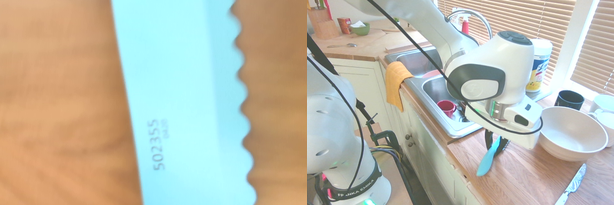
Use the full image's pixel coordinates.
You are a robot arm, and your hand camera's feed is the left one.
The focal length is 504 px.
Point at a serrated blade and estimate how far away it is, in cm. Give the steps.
Pixel: (186, 94)
Endpoints: (129, 107), (246, 94)
Apparent size = sqrt((246 - 129)^2 + (107 - 94)^2) = 118 px
Actual size ≈ 3.7 cm
Distance from the camera = focal length * actual size / apparent size = 504 * 3.7 / 118 = 15.8 cm
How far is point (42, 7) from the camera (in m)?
0.168
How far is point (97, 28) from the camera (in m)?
0.166
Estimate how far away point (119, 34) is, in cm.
15.9
